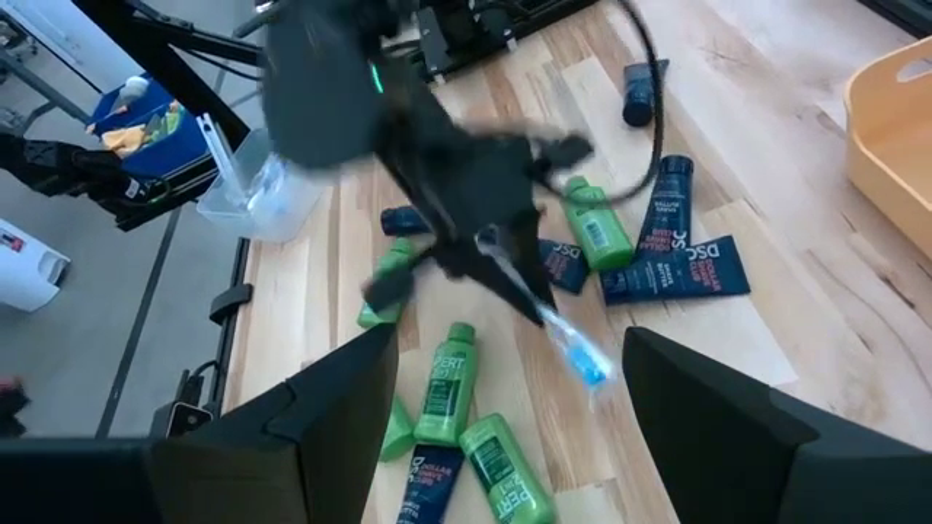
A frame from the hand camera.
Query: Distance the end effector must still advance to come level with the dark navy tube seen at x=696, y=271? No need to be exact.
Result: 0.23 m
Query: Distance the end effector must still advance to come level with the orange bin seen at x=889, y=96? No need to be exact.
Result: 0.26 m
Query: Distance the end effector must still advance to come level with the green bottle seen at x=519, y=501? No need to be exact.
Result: 0.14 m
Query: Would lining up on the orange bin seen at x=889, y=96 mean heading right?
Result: yes
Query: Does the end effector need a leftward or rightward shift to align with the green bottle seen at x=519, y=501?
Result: right
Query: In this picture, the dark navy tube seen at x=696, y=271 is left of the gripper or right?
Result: right
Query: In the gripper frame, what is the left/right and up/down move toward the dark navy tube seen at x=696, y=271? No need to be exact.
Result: 0.16 m right and 0.07 m down
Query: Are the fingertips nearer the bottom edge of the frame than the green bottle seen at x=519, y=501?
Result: no
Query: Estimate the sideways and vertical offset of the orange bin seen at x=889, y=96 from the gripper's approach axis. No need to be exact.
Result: 0.29 m right and 0.05 m up
